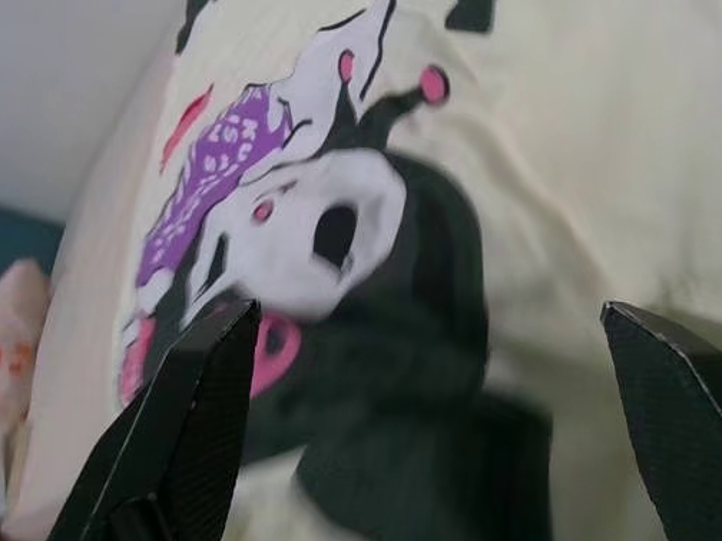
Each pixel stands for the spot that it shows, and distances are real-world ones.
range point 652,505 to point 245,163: 9.3 inches
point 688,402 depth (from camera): 3.1 inches
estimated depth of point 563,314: 5.1 inches
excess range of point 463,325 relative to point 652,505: 1.7 inches
